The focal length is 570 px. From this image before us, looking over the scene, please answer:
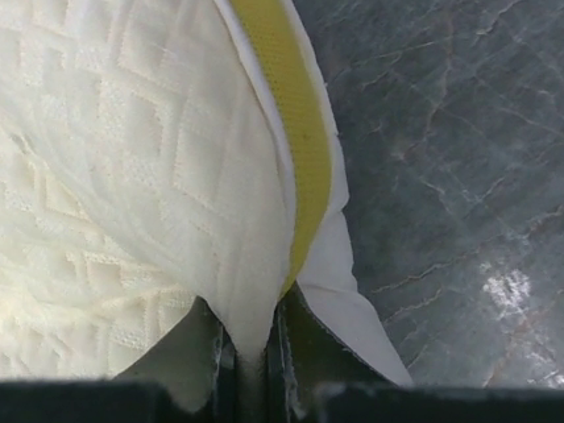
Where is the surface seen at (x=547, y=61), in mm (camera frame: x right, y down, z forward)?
(103, -59, 225)

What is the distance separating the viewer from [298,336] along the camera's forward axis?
0.309ft

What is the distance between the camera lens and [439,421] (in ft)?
0.107

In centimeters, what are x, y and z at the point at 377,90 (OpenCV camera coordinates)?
(4.0, -5.1, 24.3)

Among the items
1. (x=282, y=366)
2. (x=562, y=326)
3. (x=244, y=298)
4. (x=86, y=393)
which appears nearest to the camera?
(x=86, y=393)

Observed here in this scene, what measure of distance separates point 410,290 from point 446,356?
30mm

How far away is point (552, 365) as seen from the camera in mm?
223

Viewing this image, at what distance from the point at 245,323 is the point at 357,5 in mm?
185

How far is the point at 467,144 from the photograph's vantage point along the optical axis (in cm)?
23.3

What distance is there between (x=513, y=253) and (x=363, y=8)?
119 mm

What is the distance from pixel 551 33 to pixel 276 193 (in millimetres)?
163

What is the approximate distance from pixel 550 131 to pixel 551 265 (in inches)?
2.05

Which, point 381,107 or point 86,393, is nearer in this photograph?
point 86,393

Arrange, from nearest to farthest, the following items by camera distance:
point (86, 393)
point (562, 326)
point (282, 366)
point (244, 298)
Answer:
point (86, 393)
point (282, 366)
point (244, 298)
point (562, 326)

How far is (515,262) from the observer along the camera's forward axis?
0.745 ft

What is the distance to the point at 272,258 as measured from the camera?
0.117 m

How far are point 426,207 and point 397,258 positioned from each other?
0.080 ft

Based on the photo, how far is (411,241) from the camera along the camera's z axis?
0.238 metres

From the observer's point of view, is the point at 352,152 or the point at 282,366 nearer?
the point at 282,366

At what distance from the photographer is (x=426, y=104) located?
0.779 feet

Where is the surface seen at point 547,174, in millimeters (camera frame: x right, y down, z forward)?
(103, -14, 225)

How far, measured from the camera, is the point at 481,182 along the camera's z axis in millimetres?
231
